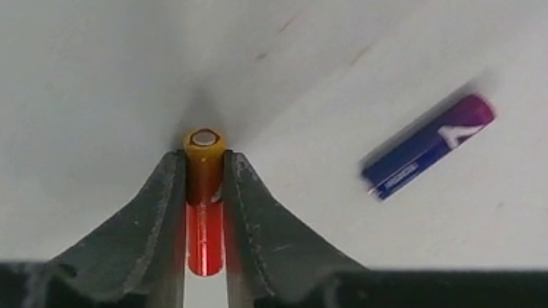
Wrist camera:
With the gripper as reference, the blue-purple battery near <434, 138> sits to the right.
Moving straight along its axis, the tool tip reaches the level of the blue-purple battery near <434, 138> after 1.7 cm.
